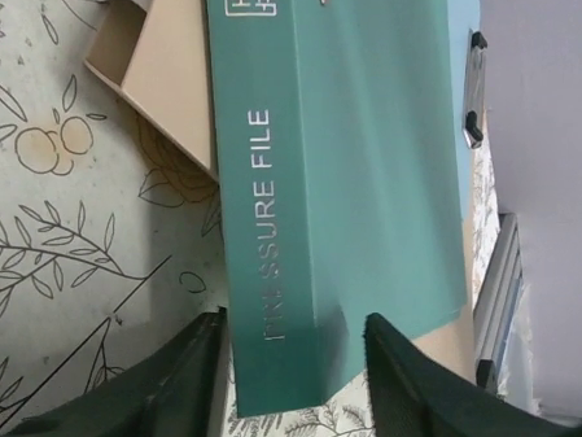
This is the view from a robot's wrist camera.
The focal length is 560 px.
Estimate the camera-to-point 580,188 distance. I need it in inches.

22.2 inches

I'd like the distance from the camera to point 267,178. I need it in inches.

5.2 inches

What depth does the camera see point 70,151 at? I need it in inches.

4.7 inches

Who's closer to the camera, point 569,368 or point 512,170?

point 512,170

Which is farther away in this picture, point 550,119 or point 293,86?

point 550,119

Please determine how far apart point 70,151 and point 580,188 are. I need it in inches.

22.1 inches

